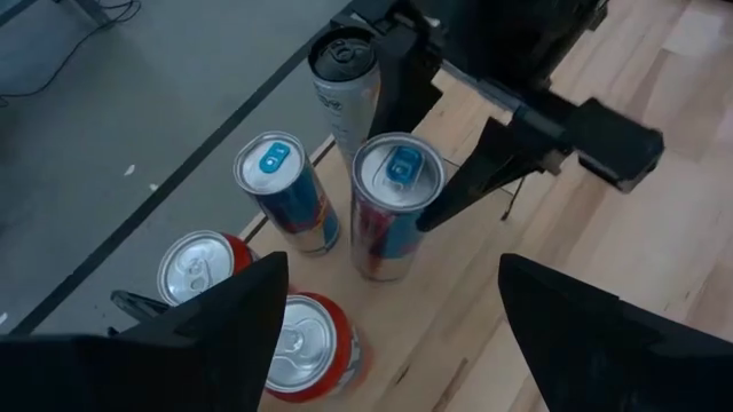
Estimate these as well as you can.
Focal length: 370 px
Figure out the three-component gripper-frame offset to the tall silver can @ <344, 80>. Use millimetres.
Left 28 millimetres, up 52 millimetres, forward 178 millimetres
